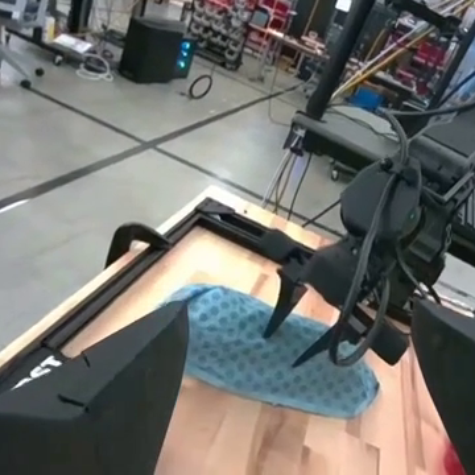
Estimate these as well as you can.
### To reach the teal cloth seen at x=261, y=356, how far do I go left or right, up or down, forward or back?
Left 1.5 cm, down 22.9 cm, forward 30.9 cm.

